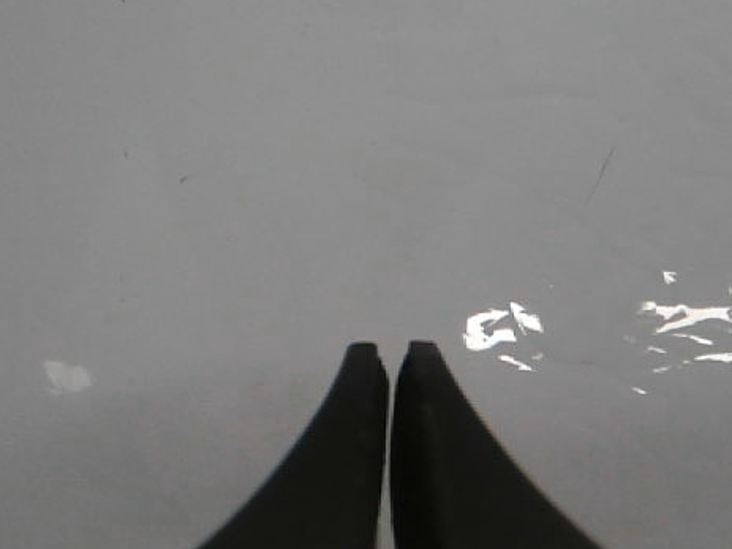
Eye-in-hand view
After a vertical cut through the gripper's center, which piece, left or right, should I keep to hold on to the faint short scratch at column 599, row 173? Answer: Right.
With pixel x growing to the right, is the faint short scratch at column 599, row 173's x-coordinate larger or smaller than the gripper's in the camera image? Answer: Larger.
